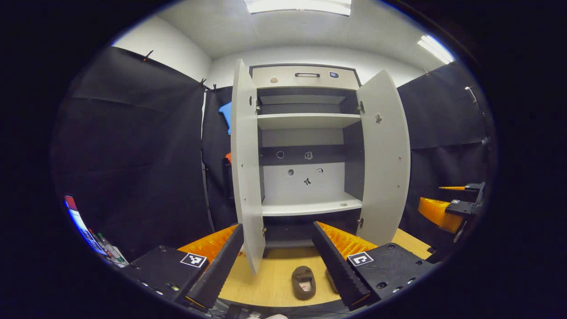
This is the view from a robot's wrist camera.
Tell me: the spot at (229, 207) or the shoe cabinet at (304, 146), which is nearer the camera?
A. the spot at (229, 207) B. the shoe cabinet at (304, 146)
B
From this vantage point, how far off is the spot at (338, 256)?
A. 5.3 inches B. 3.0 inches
B
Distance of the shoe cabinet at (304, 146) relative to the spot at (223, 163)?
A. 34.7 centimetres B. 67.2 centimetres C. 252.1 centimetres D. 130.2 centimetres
B
